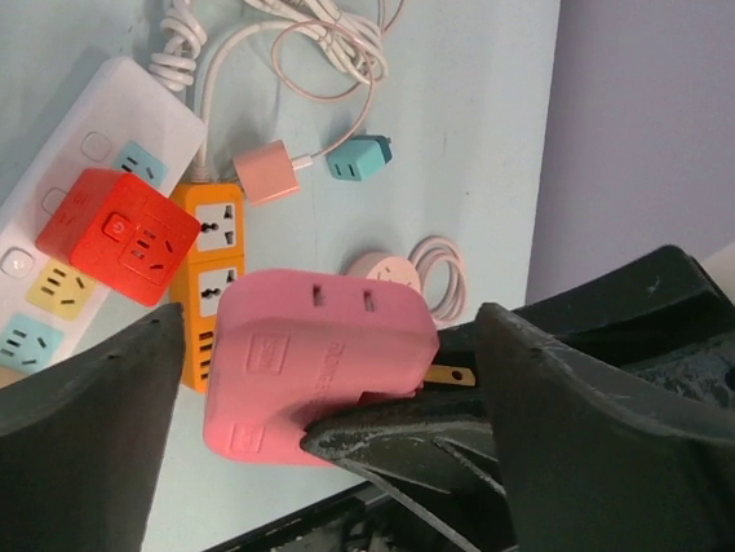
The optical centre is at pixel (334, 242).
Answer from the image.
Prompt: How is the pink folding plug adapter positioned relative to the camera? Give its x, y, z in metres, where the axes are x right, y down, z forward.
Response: (-0.002, 0.024, 0.130)

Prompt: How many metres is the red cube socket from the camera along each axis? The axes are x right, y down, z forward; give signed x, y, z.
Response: (-0.117, -0.006, 0.301)

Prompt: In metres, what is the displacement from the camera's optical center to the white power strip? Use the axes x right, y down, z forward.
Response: (-0.189, 0.040, 0.325)

